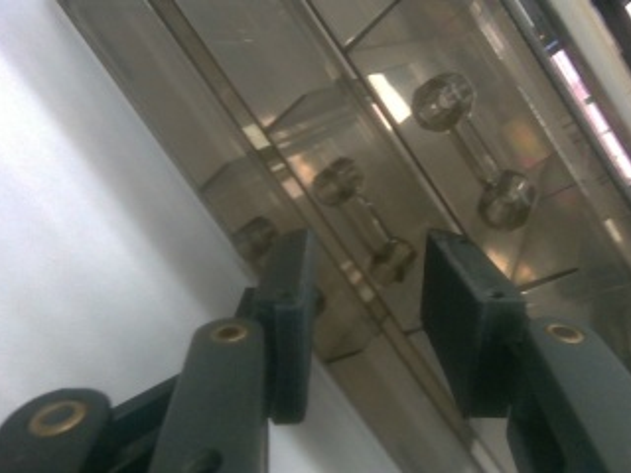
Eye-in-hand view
**i need the depth for the drawer box at pixel (328,119)
[inches]**
4.3

**What is the true 3D distance from the drawer box at pixel (328,119) to the spot at pixel (290,332) (inches)?**
2.3

**If I'm looking through this camera, how far away is the spot at pixel (54,245) (inches)?**
4.4

